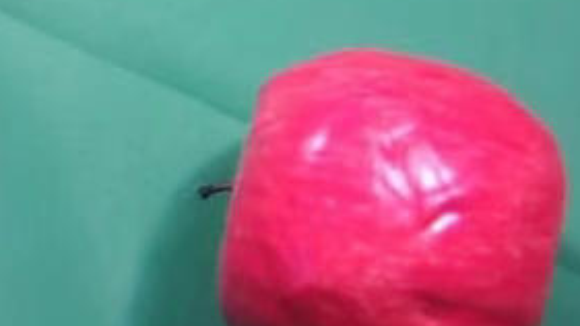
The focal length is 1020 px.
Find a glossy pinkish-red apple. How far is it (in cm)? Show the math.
Location: (391, 248)
Edge pixels: (231, 191), (555, 256)
Size in the image = sqrt((555 - 231)^2 + (256 - 191)^2) = 330 px
Actual size ≈ 6.6 cm
Distance = focal length * actual size / size in the image = 1020 * 6.6 / 330 = 20.4 cm
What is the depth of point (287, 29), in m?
0.28
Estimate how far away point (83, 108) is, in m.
0.28
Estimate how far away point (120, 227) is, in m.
0.27
